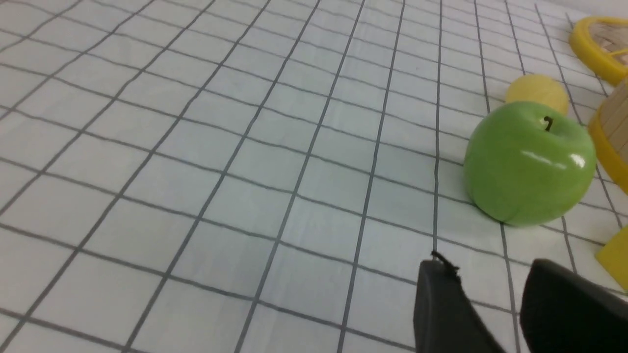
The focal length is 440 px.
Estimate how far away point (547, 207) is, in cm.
28.2
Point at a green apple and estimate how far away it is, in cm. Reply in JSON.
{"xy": [531, 150], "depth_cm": 27.0}
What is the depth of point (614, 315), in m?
0.091
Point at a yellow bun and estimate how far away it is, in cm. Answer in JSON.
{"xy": [537, 88], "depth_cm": 39.3}
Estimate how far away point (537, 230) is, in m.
0.317
